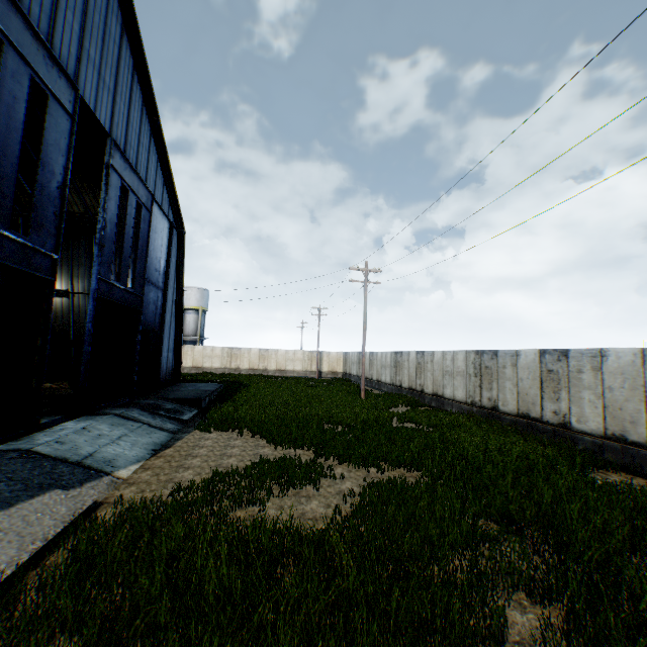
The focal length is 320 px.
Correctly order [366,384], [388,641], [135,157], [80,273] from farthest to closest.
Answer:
[366,384], [80,273], [135,157], [388,641]

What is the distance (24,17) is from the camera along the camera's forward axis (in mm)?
8008

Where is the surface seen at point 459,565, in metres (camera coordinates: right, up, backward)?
(2.12, -3.77, -5.04)

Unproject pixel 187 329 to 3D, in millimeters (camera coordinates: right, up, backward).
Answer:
(-20595, -842, -49000)

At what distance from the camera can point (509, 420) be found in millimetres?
14531

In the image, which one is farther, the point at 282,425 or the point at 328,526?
the point at 282,425

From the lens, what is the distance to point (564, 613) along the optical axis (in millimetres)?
4031

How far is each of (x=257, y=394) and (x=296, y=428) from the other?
9697 millimetres

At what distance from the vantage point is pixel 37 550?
4.96m

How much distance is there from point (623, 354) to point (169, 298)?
2281 cm

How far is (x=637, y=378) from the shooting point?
380 inches

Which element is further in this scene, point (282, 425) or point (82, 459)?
point (282, 425)

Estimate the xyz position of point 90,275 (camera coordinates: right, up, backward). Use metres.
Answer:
(-16.09, 3.32, -22.34)

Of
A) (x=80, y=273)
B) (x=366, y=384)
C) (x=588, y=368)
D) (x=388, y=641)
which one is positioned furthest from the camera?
(x=366, y=384)

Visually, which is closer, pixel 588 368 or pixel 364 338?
pixel 588 368

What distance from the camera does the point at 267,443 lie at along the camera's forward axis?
36.9ft

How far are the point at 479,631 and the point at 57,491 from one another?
7351 millimetres

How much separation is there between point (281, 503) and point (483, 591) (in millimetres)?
4014

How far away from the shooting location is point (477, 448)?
10227 mm

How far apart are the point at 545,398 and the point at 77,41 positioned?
67.7 feet

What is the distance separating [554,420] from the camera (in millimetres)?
12320

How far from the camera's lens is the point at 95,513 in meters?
5.80

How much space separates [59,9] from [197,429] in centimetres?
1393
